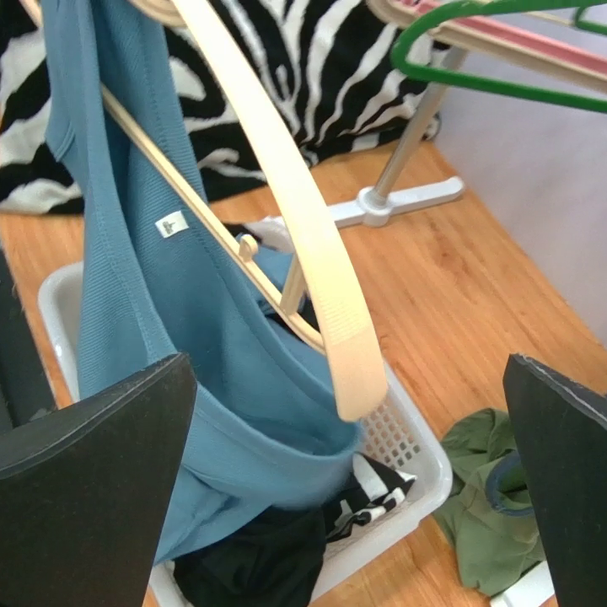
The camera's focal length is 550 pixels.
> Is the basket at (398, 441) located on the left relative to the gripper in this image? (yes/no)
No
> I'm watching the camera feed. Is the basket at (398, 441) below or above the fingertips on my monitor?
Below
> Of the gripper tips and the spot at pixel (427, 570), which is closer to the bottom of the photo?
The spot at pixel (427, 570)
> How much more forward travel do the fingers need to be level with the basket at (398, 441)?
150 millimeters
